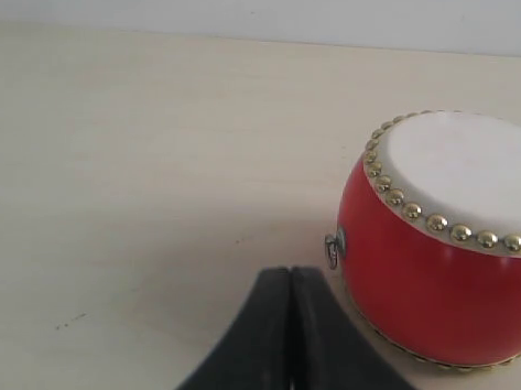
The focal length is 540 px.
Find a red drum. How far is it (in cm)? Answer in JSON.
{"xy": [464, 242], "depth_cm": 23.5}
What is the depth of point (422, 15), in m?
0.65
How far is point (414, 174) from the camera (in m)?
0.27
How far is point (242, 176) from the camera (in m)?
0.44
